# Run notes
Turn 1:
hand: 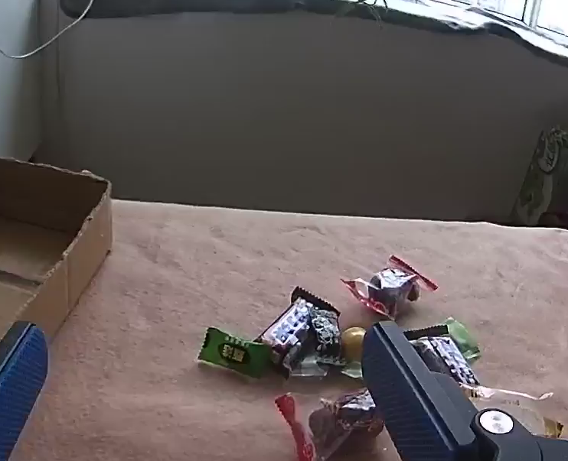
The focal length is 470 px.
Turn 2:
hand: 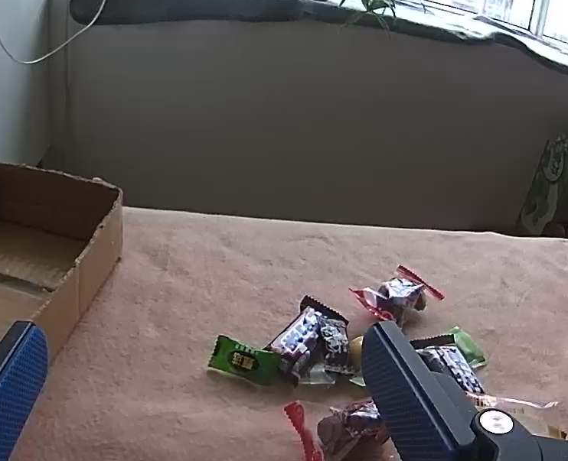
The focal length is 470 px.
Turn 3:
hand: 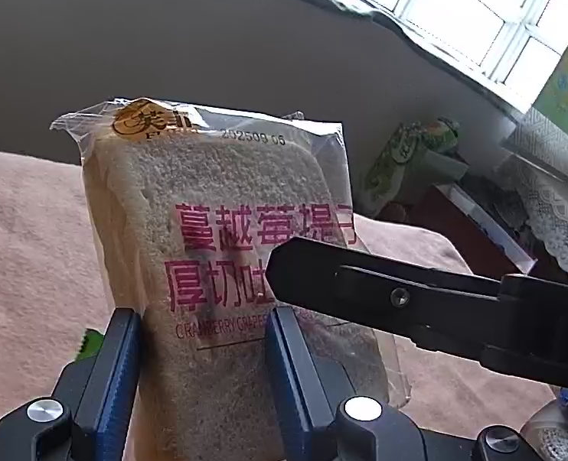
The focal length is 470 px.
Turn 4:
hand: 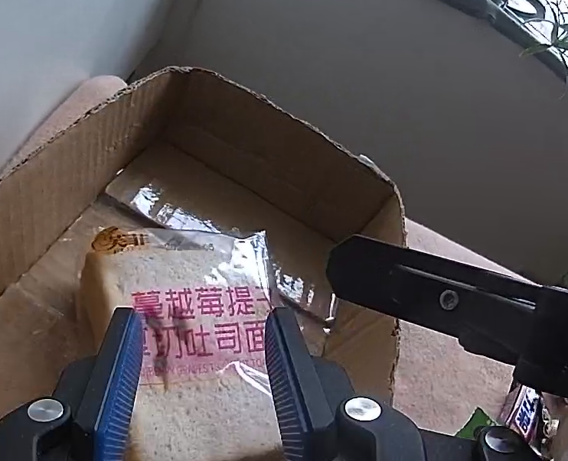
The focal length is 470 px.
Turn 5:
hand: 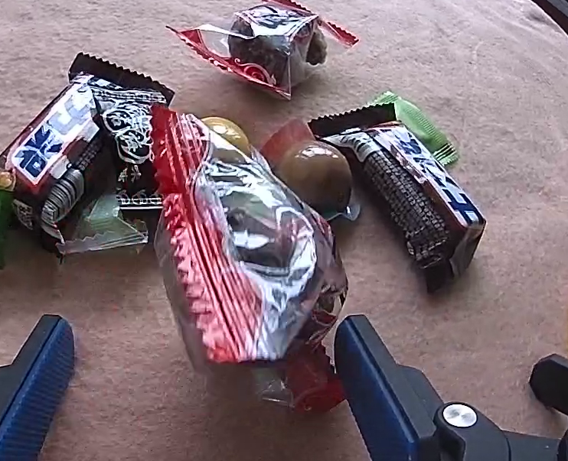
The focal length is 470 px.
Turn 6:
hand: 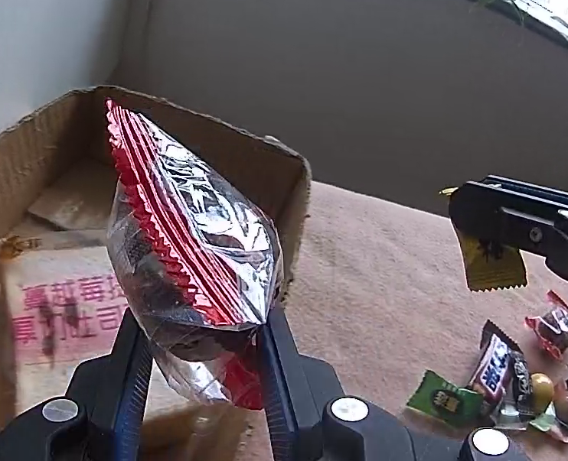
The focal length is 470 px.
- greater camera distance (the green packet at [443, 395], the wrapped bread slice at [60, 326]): The green packet.
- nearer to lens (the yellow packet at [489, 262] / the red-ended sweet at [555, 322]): The yellow packet.
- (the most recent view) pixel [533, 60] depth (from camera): 29.8 in.
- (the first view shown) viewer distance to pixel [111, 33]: 29.3 in.
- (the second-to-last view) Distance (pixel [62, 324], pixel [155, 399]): 1.2 in.
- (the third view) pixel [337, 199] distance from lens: 6.2 in.
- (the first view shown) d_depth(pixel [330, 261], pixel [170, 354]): 4.8 in.
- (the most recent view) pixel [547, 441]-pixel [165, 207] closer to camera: Pixel [165, 207].
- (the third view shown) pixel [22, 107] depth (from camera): 28.0 in.
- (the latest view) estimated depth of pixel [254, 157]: 12.1 in.
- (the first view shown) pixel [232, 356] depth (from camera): 12.4 in.
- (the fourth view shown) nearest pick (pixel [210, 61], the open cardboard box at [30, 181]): The open cardboard box at [30, 181].
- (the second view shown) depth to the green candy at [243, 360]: 12.5 in.
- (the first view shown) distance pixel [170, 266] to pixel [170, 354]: 3.8 in.
